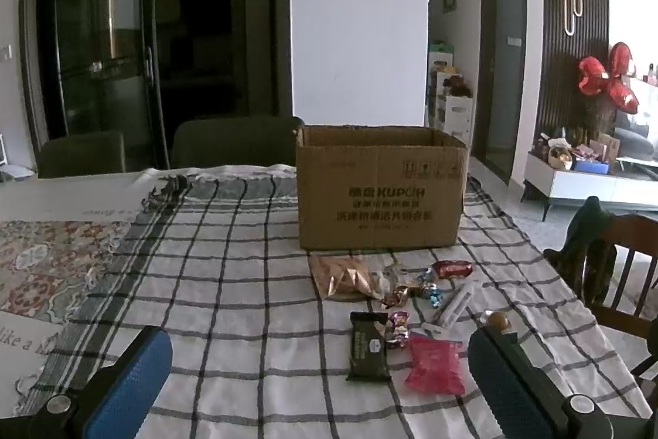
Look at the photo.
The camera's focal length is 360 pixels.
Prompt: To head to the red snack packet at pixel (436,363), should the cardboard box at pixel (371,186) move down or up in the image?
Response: down

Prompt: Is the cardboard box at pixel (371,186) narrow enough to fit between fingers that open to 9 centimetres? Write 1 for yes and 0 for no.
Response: 0

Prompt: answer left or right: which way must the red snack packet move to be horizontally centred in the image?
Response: left

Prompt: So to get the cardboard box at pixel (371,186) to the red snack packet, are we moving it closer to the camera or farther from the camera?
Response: closer

